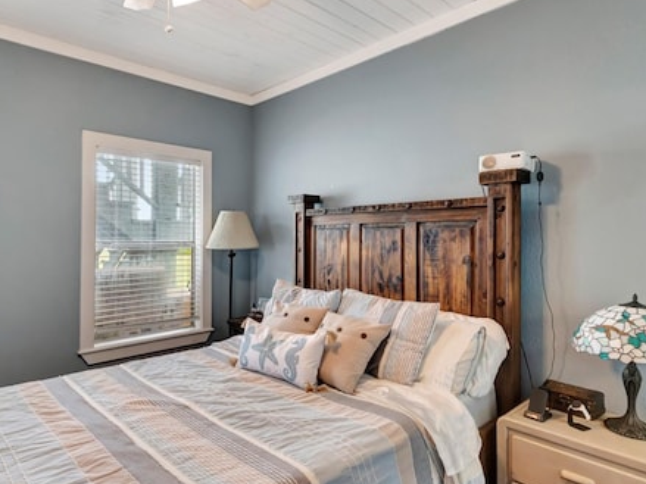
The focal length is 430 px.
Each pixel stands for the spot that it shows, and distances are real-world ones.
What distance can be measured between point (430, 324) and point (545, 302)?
61 cm

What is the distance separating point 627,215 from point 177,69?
303 cm

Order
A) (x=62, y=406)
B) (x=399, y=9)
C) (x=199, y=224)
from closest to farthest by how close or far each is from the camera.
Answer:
(x=62, y=406), (x=399, y=9), (x=199, y=224)

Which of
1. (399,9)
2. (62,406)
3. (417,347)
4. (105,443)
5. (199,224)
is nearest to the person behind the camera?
(105,443)

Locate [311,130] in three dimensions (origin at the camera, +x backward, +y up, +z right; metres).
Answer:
(-3.40, 0.90, -0.10)

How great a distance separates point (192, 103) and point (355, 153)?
4.81 ft

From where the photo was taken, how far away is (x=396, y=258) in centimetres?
269

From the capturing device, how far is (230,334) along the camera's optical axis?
371cm

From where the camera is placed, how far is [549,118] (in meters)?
2.23

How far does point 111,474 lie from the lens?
1.22 metres

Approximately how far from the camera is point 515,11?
2.33 m

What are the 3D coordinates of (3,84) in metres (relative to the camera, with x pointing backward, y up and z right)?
(-2.52, 0.99, -2.00)

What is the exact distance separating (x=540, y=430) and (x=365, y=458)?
866 millimetres

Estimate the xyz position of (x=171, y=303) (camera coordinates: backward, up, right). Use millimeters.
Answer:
(-3415, -506, -1252)

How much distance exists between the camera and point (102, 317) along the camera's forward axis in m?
3.02

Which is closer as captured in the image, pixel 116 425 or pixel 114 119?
pixel 116 425

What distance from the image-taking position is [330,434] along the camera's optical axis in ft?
5.00

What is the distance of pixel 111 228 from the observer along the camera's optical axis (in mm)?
3056

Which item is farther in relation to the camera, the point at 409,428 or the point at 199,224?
the point at 199,224

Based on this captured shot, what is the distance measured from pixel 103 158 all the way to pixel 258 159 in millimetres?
1339

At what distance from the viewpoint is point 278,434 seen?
4.97 ft

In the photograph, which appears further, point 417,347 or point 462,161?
point 462,161

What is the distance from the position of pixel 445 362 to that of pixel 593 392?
634mm
